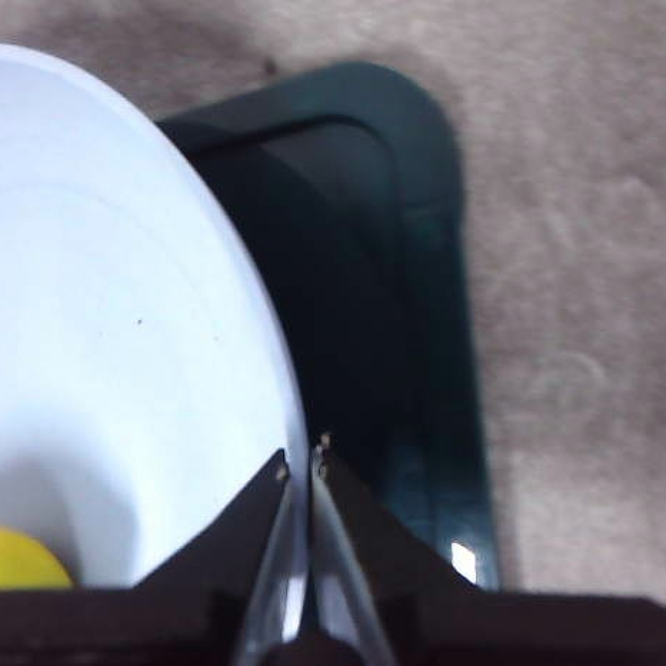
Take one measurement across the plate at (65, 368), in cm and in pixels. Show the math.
Real span: about 13.0 cm
Edge pixels: (71, 65), (71, 569)
Span in pixels = 569 - 65 = 504 px
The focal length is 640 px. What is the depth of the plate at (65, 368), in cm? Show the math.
Depth = focal length * real span / span in pixels = 640 * 13.0 / 504 = 16.5 cm
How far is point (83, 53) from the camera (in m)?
0.184
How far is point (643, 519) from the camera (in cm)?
13.0
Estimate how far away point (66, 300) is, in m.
0.173
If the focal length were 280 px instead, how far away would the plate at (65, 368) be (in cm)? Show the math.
Depth = focal length * real span / span in pixels = 280 * 13.0 / 504 = 7.2 cm
